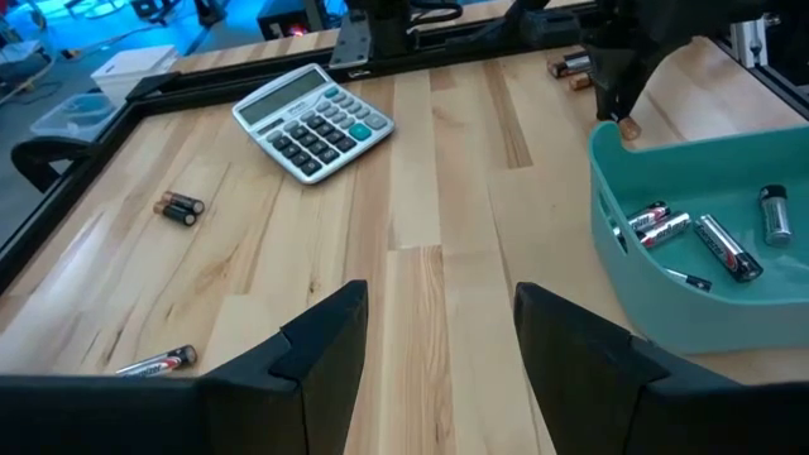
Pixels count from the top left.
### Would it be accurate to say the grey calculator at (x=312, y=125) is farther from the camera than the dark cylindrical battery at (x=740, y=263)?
yes

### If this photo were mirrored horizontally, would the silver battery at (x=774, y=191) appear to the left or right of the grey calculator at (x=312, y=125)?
left

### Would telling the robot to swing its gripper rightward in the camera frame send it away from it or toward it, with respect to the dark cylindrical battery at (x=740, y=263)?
toward it

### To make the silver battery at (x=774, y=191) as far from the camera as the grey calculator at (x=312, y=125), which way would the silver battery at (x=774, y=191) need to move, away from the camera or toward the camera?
away from the camera

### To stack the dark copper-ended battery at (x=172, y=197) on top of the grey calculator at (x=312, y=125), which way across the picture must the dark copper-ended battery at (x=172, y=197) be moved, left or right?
right

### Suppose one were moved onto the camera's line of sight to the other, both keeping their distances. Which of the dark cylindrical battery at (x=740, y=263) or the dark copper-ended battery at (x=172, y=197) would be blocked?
the dark copper-ended battery

